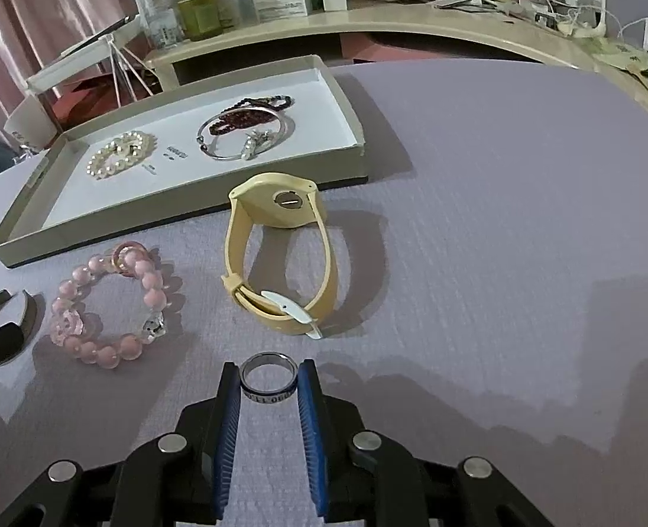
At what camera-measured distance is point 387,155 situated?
9.59 inches

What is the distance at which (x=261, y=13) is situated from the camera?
627 millimetres

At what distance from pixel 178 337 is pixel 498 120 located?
291 millimetres

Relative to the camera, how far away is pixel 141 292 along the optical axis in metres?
0.187

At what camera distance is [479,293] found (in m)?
0.167

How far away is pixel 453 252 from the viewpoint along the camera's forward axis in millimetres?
184

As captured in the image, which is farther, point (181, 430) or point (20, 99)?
point (20, 99)

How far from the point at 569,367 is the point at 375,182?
0.510 ft

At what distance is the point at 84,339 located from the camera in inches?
6.59

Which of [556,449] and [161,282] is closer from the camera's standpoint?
[556,449]

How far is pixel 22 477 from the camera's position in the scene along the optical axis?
0.116 meters

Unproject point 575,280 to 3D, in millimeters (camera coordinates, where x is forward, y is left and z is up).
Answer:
(164, -139, -7)

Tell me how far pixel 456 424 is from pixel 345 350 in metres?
0.058

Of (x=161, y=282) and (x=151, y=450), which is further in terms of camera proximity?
(x=161, y=282)

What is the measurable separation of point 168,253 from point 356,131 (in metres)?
0.140

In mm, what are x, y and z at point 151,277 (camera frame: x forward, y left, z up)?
(183, 93, -7)

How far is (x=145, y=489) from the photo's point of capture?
0.056m

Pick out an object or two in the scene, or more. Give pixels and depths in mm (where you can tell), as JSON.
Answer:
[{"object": "cluttered shelf", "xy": [330, 16], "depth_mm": 618}, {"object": "yellow watch", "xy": [279, 258], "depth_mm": 193}, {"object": "dark metal ring", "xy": [268, 378]}]
